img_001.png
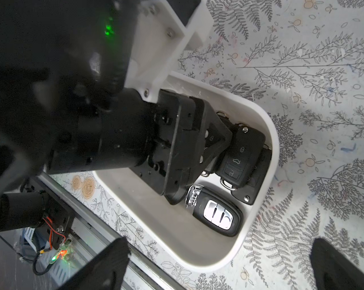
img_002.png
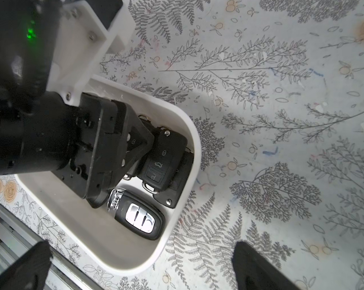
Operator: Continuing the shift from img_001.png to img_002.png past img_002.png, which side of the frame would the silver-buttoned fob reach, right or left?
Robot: left
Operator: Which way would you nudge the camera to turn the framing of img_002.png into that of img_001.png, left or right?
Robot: left
